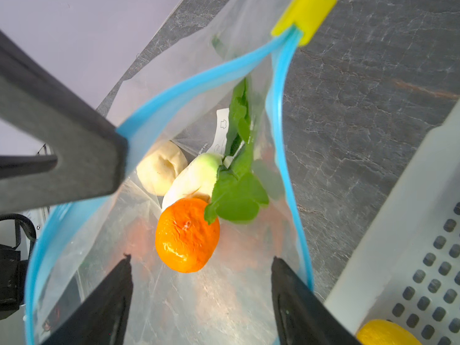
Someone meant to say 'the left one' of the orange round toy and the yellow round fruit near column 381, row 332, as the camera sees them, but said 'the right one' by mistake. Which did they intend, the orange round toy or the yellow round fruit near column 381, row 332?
The orange round toy.
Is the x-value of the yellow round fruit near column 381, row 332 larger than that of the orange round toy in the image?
Yes.
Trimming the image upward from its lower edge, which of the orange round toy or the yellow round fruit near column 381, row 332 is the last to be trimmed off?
The orange round toy.
